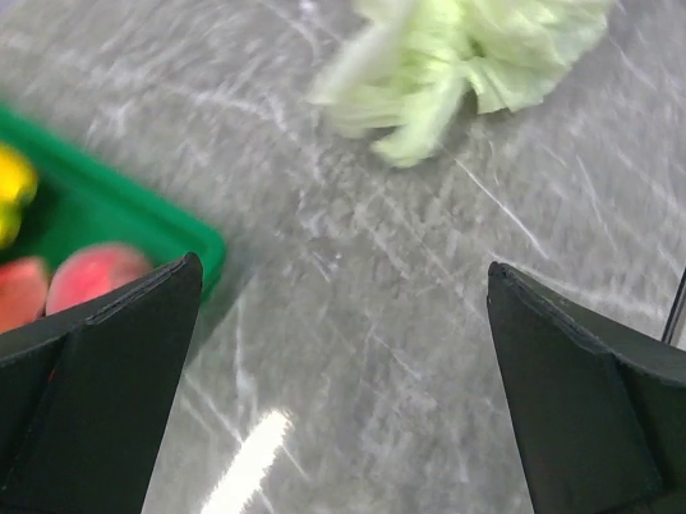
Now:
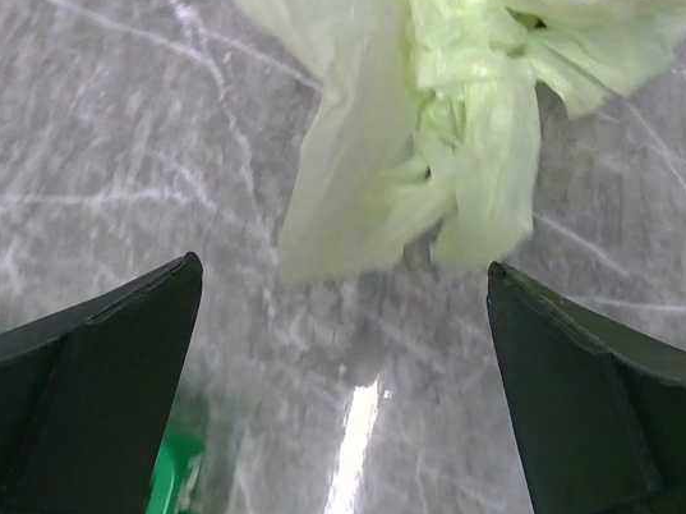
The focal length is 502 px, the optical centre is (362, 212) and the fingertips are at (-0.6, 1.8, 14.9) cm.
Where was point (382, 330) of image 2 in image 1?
[374, 240]
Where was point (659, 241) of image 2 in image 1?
[573, 243]
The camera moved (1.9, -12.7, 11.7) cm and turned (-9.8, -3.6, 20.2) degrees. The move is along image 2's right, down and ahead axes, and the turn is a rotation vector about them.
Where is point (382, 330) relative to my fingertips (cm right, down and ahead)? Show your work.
In image 1: (374, 240)
Lens distortion: small
With the camera's turn undone = (374, 240) rotated by (9.8, 3.6, -20.2) degrees = (399, 144)
Disparity in y = 144 - 330 = -186 px
Pixels from centre = 144 - 212 = -68 px
Depth = (focal length * move down - pixels from centre * move ahead) / disparity = (502 * (-12.7) - (-68) * 11.7) / (-186) = (-6375.4 - (-795.6)) / (-186) = -5579.8 / (-186) = 30.0 cm
Right of the camera = (x - centre x) * depth / focal length = (382 - 362) * 30.0 / 502 = 1.2 cm
Down from the camera = (y - centre y) * depth / focal length = (330 - 212) * 30.0 / 502 = 7.1 cm
Offset = (right, down, depth) - fingertips = (1.2, 7.1, 30.0) - (-0.6, 1.8, 14.9) = (1.8, 5.3, 15.1) cm
Between the fingers? no
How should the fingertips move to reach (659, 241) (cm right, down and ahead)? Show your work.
In image 1: (573, 243)
Lens distortion: small
With the camera's turn undone = (573, 243) rotated by (9.8, 3.6, -20.2) degrees = (597, 74)
Disparity in y = 74 - 241 = -167 px
Pixels from centre = 74 - 212 = -138 px
Depth = (focal length * move down - pixels from centre * move ahead) / disparity = (502 * (-12.7) - (-138) * 11.7) / (-167) = (-6375.4 - (-1614.6)) / (-167) = -4760.8 / (-167) = 28.5 cm
Right of the camera ≈ 17.1 cm
Down from the camera ≈ 1.6 cm
Offset = (right, down, depth) - fingertips = (17.1, 1.6, 28.5) - (-0.6, 1.8, 14.9) = (17.7, -0.2, 13.6) cm
Between the fingers? no
